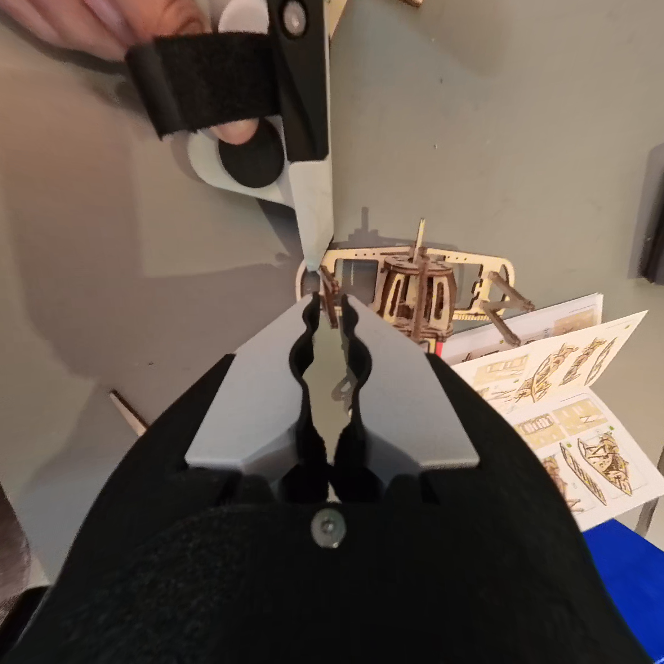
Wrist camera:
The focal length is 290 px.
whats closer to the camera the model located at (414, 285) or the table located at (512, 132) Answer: the model
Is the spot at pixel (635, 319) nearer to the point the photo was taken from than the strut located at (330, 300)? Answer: no
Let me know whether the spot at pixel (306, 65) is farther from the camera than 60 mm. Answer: yes
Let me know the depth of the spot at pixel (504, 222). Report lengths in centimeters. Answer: approx. 19.9 cm
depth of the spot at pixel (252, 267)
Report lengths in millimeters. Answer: approx. 168 mm
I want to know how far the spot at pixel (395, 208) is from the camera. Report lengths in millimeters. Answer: approx. 178 mm
